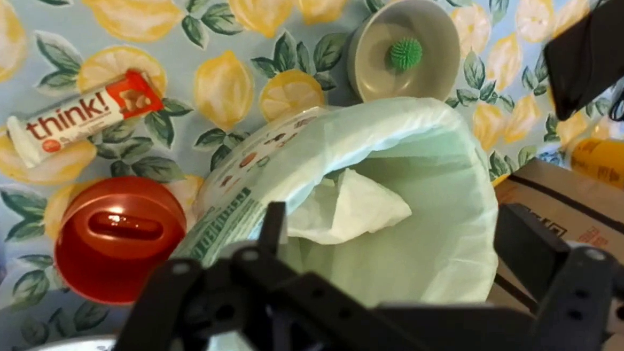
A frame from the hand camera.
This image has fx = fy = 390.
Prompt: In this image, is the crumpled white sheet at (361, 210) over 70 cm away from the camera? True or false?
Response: false

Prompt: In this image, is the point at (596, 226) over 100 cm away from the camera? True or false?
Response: false

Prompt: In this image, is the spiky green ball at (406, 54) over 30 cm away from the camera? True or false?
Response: true

